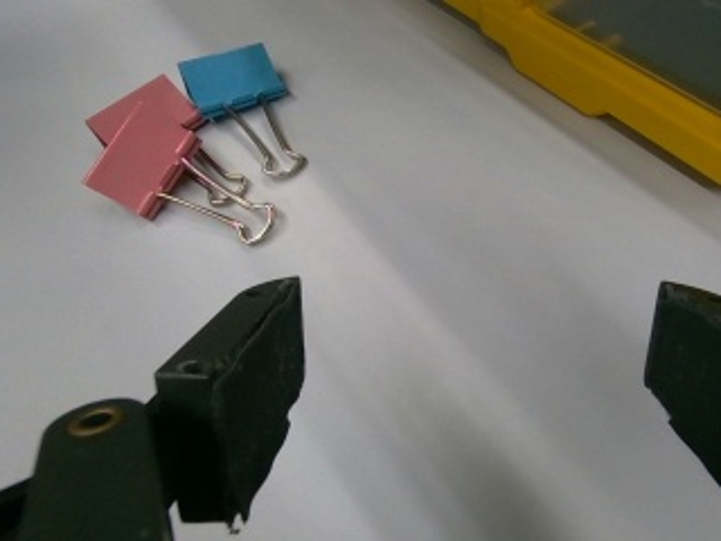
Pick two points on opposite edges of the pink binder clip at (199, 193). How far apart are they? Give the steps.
Physical size: about 7.3 cm
Endpoints: (110, 140), (265, 233)
Size in pixels = sqrt((265 - 110)^2 + (233 - 140)^2) = 181 px
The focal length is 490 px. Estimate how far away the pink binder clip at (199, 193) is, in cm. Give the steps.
Depth = focal length * physical size / size in pixels = 490 * 7.3 / 181 = 19.8 cm
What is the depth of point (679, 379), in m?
0.089
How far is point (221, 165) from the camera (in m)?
0.228
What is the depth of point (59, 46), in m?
0.290
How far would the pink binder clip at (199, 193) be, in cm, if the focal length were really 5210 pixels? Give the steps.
Depth = focal length * physical size / size in pixels = 5210 * 7.3 / 181 = 210.1 cm
